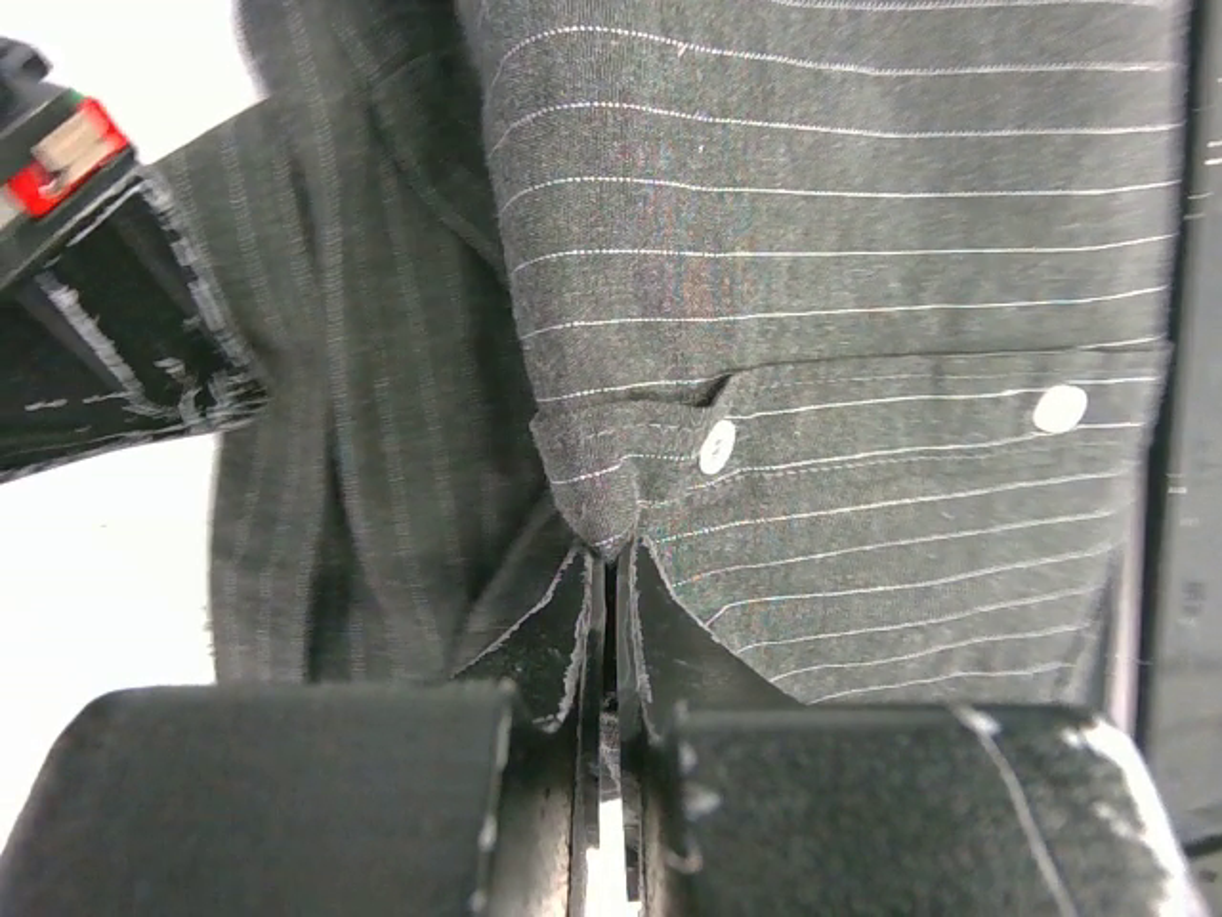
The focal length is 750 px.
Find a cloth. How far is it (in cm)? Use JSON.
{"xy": [808, 268], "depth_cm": 18.8}
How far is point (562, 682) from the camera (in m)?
0.079
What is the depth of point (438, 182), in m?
0.183
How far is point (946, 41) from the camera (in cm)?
19.1
